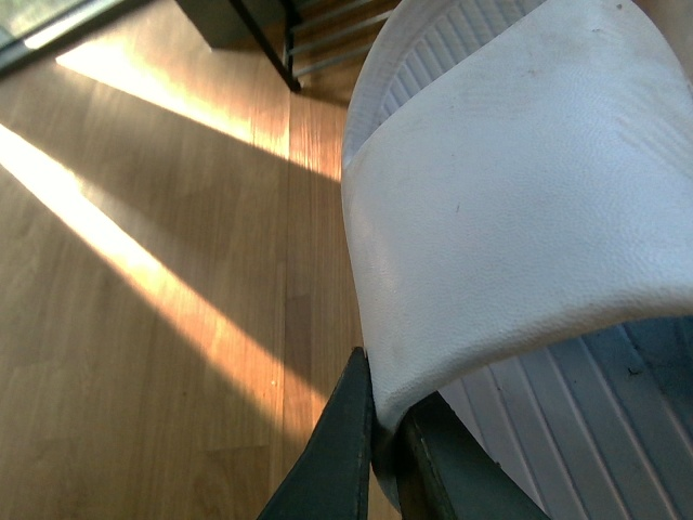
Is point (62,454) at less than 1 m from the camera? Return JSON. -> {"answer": true}
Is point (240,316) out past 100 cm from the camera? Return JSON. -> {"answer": false}
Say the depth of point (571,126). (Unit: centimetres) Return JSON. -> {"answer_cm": 7.0}
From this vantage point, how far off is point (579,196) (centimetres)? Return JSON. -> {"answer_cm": 6.5}
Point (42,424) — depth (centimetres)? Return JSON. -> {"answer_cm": 64.8}
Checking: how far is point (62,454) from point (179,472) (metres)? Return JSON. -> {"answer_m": 0.216}
